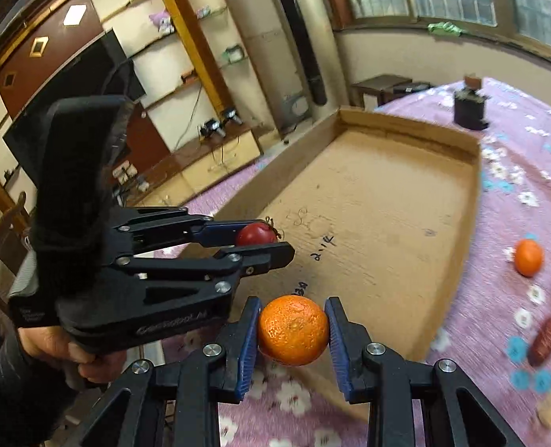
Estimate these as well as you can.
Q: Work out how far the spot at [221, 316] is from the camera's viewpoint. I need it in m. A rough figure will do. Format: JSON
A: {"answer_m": 0.11}
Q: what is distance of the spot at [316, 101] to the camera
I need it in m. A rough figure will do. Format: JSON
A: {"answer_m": 1.78}
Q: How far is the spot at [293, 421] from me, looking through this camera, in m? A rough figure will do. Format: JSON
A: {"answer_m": 0.12}
